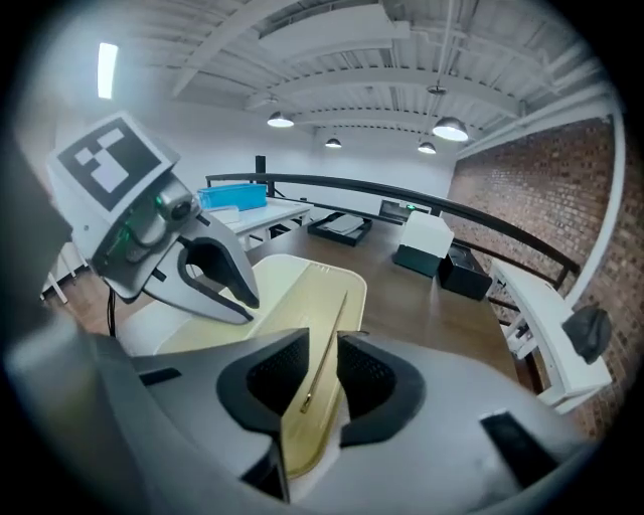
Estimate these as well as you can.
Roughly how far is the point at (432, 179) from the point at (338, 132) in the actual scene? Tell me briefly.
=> The Euclidean distance from the point at (432, 179) to the point at (338, 132) measures 3.58 m.
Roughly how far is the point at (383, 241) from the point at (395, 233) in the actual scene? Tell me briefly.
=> The Euclidean distance from the point at (383, 241) to the point at (395, 233) measures 0.16 m.
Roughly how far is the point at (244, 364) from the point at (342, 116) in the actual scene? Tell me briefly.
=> The Euclidean distance from the point at (244, 364) to the point at (342, 116) measures 5.12 m.
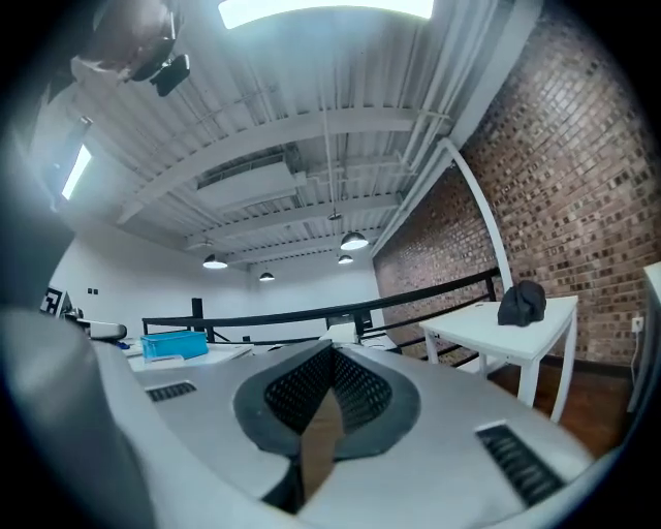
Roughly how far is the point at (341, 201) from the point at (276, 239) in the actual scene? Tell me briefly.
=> The Euclidean distance from the point at (341, 201) to the point at (276, 239) measures 2.37 m.
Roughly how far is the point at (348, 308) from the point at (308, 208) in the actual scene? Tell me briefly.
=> The Euclidean distance from the point at (348, 308) to the point at (308, 208) measures 2.65 m.
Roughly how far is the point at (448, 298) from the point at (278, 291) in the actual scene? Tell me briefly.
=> The Euclidean distance from the point at (448, 298) to the point at (278, 291) measures 4.89 m.
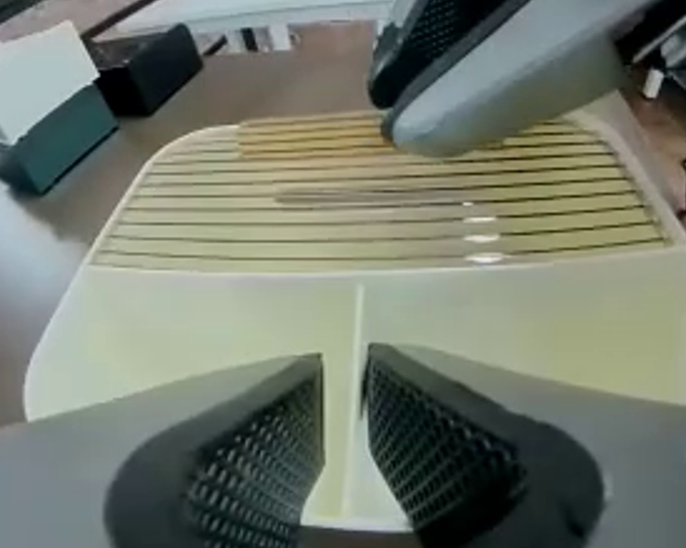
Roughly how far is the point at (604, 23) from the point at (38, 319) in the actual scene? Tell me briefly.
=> The Euclidean distance from the point at (604, 23) to the point at (38, 319) measures 0.42 m.
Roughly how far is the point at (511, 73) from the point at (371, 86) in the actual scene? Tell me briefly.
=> The Euclidean distance from the point at (511, 73) to the point at (371, 86) measures 0.07 m.
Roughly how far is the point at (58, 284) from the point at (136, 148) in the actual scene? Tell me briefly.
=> The Euclidean distance from the point at (58, 284) to the point at (136, 148) measures 0.20 m.
